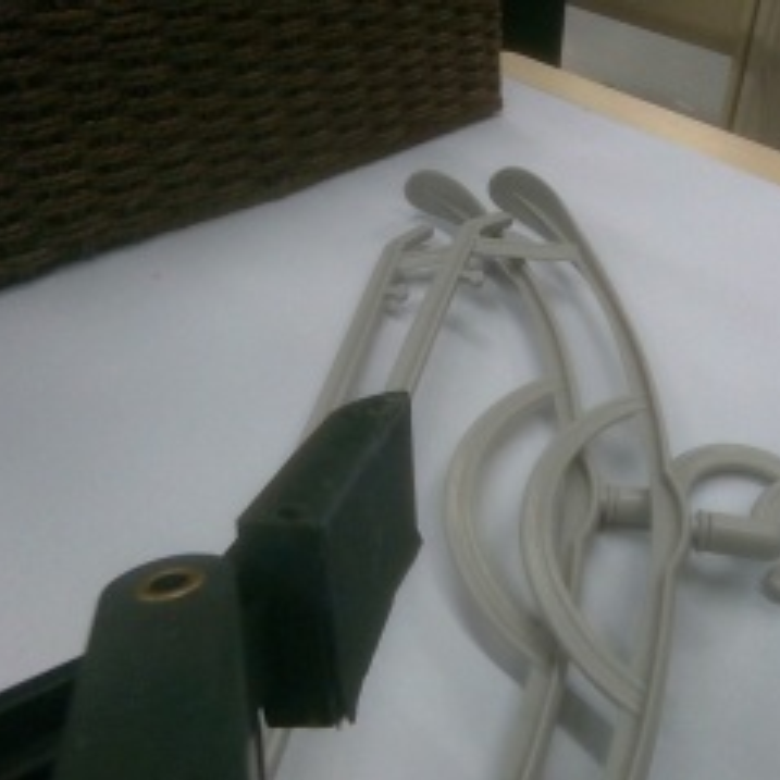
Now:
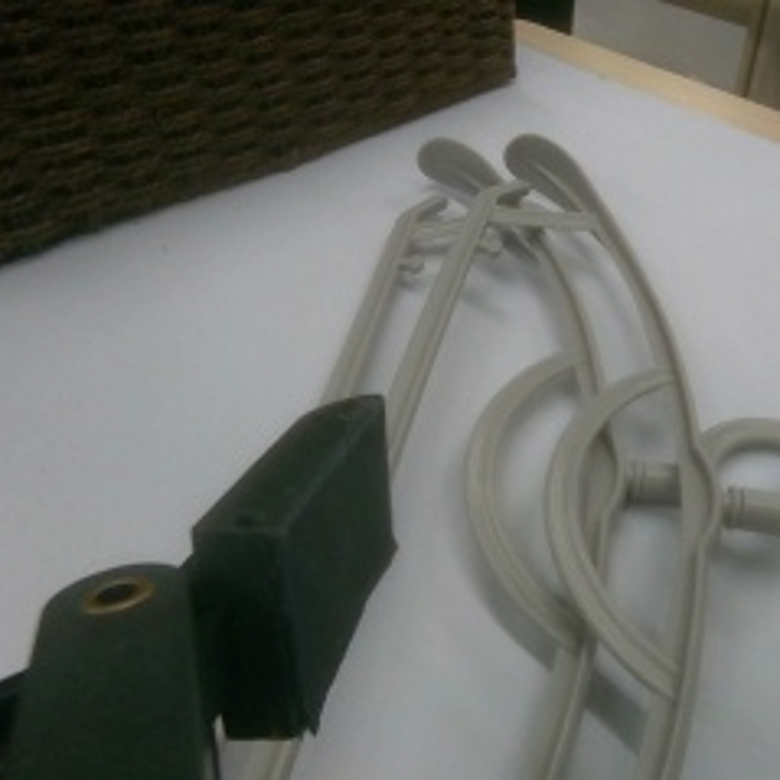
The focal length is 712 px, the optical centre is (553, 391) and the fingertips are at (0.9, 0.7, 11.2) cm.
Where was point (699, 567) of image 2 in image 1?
[667, 587]
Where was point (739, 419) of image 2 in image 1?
[710, 445]
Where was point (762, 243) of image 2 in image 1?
[737, 273]
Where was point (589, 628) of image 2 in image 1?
[561, 647]
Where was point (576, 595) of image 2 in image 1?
[549, 615]
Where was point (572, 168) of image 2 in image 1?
[554, 200]
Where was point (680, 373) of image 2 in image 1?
[654, 400]
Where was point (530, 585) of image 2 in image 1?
[505, 606]
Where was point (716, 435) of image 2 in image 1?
[687, 461]
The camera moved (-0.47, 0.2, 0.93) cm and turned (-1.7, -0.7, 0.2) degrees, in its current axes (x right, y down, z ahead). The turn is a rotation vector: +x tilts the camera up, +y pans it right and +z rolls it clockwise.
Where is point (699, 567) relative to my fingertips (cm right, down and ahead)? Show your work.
Match in image 1: (667, 587)
Lens distortion: small
Without the rotation = (667, 587) rotated by (1.7, 0.7, -0.2) degrees = (676, 564)
Shift in x = 676 − 699 = -23 px
Pixels from centre = 676 − 553 = 123 px
Depth = (focal length × move right − pixels from centre × move ahead) / shift = (712 × (-0.47) − 123 × 0.93) / (-23) = (-334.64 − 114.39) / (-23) = -449.03 / (-23) = 19.5 cm
Right of the camera = (x − centre x) × depth / focal length = (699 − 553) × 19.5 / 712 = 4.0 cm
Down from the camera = (y − centre y) × depth / focal length = (567 − 391) × 19.5 / 712 = 4.8 cm
Offset = (right, down, depth) − fingertips = (4.0, 4.8, 19.5) − (0.9, 0.7, 11.2) = (3.1, 4.1, 8.3) cm
Is that point where the fingertips would close? no
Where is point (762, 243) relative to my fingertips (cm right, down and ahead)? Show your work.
Match in image 1: (737, 273)
Lens distortion: small
Without the rotation = (737, 273) rotated by (1.7, 0.7, -0.2) degrees = (747, 250)
Shift in x = 747 − 762 = -15 px
Pixels from centre = 747 − 553 = 194 px
Depth = (focal length × move right − pixels from centre × move ahead) / shift = (712 × (-0.47) − 194 × 0.93) / (-15) = (-334.64 − 180.42) / (-15) = -515.06 / (-15) = 34.3 cm
Right of the camera = (x − centre x) × depth / focal length = (762 − 553) × 34.3 / 712 = 10.1 cm
Down from the camera = (y − centre y) × depth / focal length = (243 − 391) × 34.3 / 712 = -7.1 cm
Offset = (right, down, depth) − fingertips = (10.1, -7.1, 34.3) − (0.9, 0.7, 11.2) = (9.2, -7.8, 23.1) cm
Is that point where the fingertips would close? no
